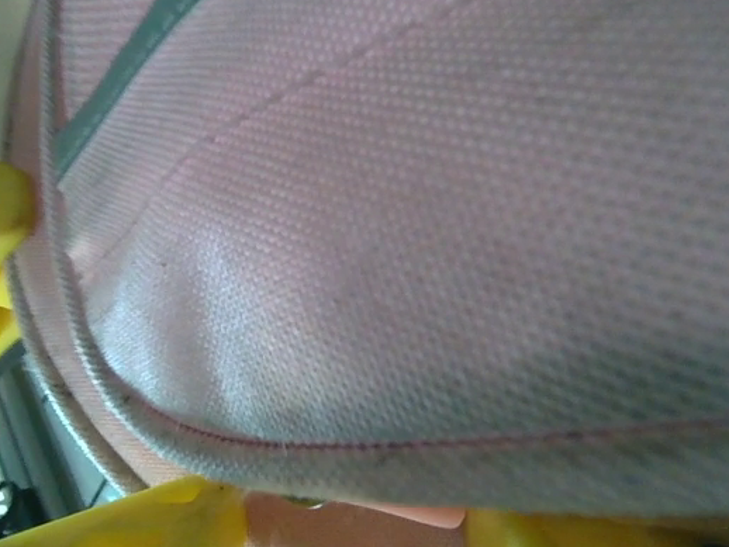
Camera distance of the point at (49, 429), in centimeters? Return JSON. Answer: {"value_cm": 41.3}
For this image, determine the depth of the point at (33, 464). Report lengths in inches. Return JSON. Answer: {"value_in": 16.2}
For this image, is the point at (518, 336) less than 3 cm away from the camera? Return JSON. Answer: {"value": false}
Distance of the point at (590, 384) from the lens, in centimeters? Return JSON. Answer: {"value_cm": 5.6}
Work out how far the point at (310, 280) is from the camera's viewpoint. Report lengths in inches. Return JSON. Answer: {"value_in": 2.6}
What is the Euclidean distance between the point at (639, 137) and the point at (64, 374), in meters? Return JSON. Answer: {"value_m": 0.104}
